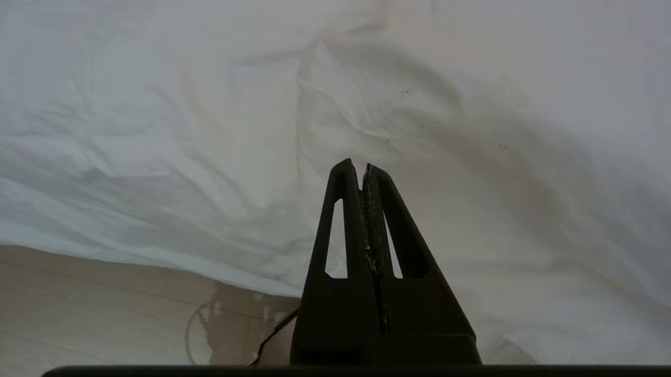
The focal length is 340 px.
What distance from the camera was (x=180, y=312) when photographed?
104.1 centimetres

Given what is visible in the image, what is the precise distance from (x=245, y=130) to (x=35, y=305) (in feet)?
4.334

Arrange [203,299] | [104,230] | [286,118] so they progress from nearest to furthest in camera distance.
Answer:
[286,118], [104,230], [203,299]

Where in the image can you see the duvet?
(335,104)

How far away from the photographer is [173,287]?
104.0cm

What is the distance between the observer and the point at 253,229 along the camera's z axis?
35.6 centimetres

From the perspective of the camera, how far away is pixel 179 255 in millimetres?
482

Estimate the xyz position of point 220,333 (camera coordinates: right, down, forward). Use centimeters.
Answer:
(-34.4, 43.2, 101.6)

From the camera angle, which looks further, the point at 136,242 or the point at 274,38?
the point at 136,242

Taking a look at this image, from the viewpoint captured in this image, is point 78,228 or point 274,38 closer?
point 274,38

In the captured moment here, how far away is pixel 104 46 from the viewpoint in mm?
363

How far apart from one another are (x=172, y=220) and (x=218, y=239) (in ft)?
0.200

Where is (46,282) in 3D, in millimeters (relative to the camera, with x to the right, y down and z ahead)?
(-971, 312, 1134)

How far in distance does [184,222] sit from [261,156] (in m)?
0.134

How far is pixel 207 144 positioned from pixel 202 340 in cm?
90.1

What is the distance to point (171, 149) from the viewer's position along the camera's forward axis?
1.150 ft

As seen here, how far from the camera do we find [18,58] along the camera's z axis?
1.260 feet

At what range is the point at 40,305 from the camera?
1146 millimetres
